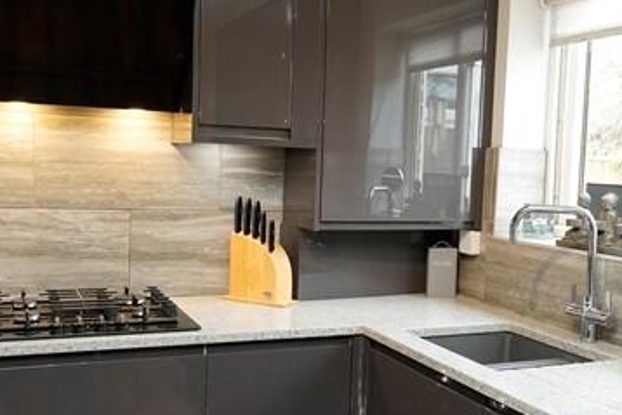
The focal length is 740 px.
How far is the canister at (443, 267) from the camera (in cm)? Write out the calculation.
Opposite edges: (443, 243), (441, 298)
True size ≈ 20.7 cm
Size in pixels = √((443 − 441)² + (298 − 243)²) = 55 px
Depth = focal length × true size ÷ size in pixels = 740 × 20.7 ÷ 55 = 278.5 cm
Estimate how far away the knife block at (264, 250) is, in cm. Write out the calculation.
Opposite edges: (260, 201), (258, 304)
True size ≈ 35.3 cm
Size in pixels = √((260 − 258)² + (304 − 201)²) = 103 px
Depth = focal length × true size ÷ size in pixels = 740 × 35.3 ÷ 103 = 253.6 cm
